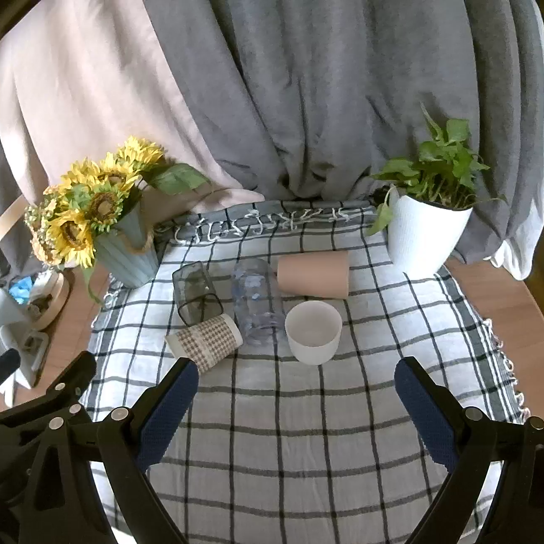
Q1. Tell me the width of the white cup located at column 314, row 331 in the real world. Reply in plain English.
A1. Just about 0.063 m.

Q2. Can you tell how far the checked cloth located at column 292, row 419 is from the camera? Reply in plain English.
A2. The camera is 0.281 m from the checked cloth located at column 292, row 419.

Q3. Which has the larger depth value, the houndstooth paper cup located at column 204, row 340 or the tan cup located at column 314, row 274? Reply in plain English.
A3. It would be the tan cup.

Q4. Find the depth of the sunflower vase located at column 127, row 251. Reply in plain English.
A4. The depth is 0.390 m.

